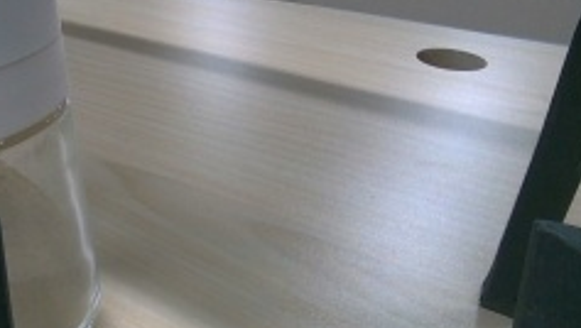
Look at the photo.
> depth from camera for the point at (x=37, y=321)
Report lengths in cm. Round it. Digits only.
16
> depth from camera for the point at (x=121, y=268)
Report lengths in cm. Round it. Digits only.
23
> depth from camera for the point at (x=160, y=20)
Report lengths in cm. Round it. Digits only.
54
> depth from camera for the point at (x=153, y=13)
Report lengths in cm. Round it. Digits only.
56
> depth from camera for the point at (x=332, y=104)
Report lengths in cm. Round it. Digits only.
39
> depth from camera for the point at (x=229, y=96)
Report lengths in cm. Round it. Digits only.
39
